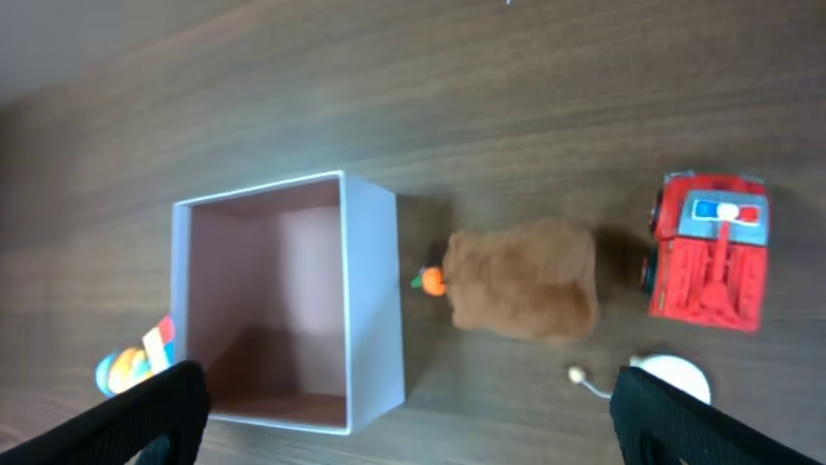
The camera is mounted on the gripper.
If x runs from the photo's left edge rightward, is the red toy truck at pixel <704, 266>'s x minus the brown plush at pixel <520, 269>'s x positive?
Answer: yes
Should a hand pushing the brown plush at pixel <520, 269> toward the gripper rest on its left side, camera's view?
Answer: no
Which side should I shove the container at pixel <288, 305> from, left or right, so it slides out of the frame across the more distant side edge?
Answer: left
